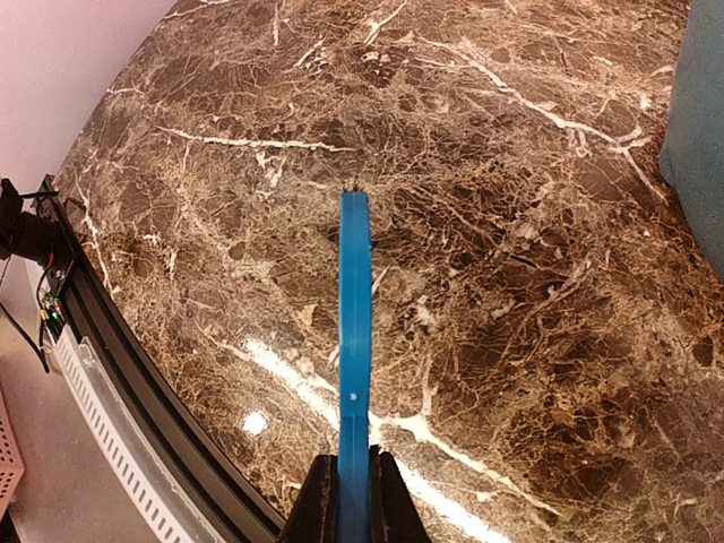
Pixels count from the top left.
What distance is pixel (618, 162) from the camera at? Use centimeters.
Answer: ~20.0 cm.
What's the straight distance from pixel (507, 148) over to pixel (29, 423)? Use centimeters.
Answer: ~64.8 cm.
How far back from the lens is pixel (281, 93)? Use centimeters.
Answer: ~33.0 cm.
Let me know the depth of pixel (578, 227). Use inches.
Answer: ~8.0 in.
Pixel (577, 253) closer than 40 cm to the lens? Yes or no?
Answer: Yes.
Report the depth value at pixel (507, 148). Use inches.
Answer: ~9.2 in.
